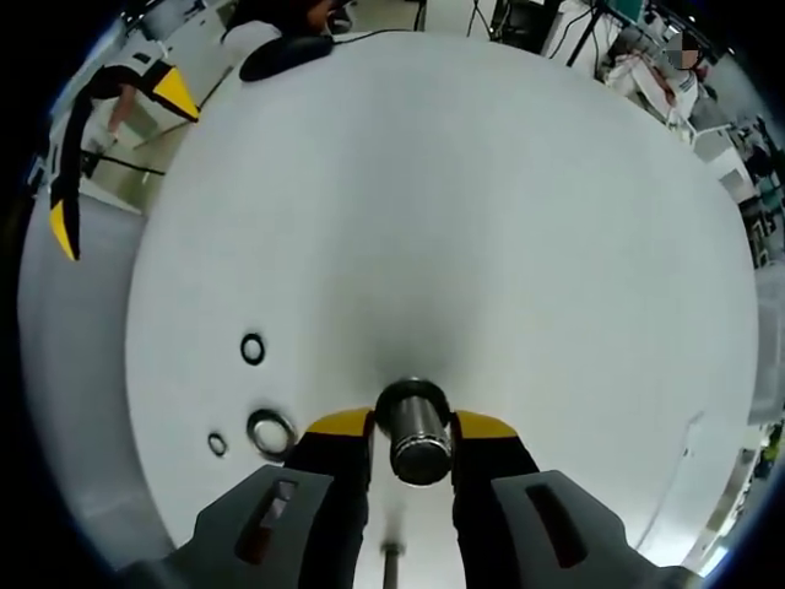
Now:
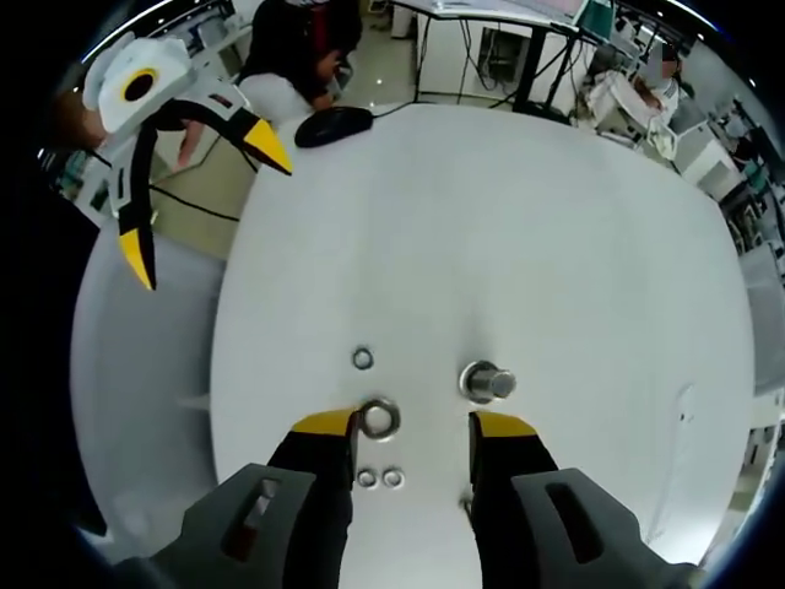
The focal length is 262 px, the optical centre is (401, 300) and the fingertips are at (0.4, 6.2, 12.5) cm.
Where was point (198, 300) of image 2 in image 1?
[120, 263]
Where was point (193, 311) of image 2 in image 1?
[117, 277]
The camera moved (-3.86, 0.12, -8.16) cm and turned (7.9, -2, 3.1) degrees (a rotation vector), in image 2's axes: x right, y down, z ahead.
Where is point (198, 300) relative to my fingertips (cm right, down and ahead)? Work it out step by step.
In image 1: (120, 263)
Lens distortion: too large to triangulate
Estimated depth ≈ 22.9 cm
Right of the camera ≈ -22.9 cm
Down from the camera ≈ -0.1 cm
Offset = (right, down, depth) - fingertips = (-22.9, -0.1, 22.9) - (0.4, 6.2, 12.5) = (-23.3, -6.3, 10.4) cm
Would the fingertips close on that exact spot? no
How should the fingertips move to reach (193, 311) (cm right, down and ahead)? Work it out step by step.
In image 1: (117, 277)
Lens distortion: too large to triangulate
Estimated depth ≈ 22.5 cm
Right of the camera ≈ -23.4 cm
Down from the camera ≈ 1.2 cm
Offset = (right, down, depth) - fingertips = (-23.4, 1.2, 22.5) - (0.4, 6.2, 12.5) = (-23.8, -5.0, 10.0) cm
Would the fingertips close on that exact spot? no
